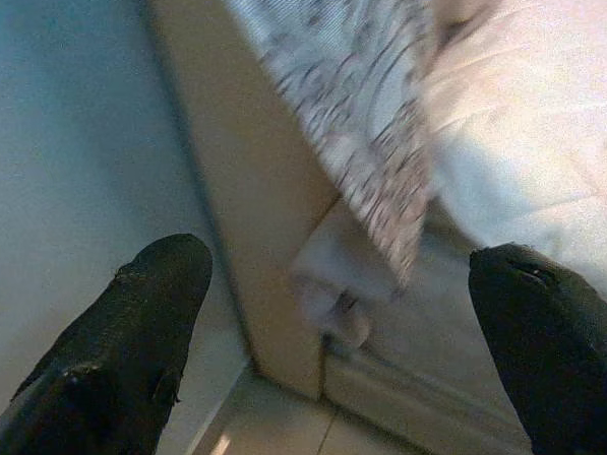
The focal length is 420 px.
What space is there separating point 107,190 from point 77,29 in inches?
4.28

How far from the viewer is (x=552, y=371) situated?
0.229 feet

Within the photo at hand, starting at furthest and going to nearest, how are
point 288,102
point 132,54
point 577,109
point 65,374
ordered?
point 577,109, point 132,54, point 288,102, point 65,374

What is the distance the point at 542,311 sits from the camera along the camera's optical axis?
72 mm

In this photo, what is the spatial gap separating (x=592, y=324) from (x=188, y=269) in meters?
0.073

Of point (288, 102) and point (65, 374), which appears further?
point (288, 102)

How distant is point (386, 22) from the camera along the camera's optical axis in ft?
0.606

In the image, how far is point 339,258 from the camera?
291 mm

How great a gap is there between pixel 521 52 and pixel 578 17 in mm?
97

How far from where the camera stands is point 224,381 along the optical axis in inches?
27.14

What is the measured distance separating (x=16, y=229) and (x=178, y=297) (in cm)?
22.7

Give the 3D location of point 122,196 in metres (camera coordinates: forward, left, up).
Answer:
(0.312, 0.137, 0.023)

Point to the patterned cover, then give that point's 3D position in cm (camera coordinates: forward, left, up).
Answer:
(373, 118), at (19.6, -3.3, 5.2)

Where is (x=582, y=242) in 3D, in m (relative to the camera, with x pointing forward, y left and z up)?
(0.300, -0.204, -0.011)

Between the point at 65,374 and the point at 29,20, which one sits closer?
the point at 65,374

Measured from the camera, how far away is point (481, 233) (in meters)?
0.312

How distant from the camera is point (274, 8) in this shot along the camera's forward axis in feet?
0.450

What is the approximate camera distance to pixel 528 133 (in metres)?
0.332
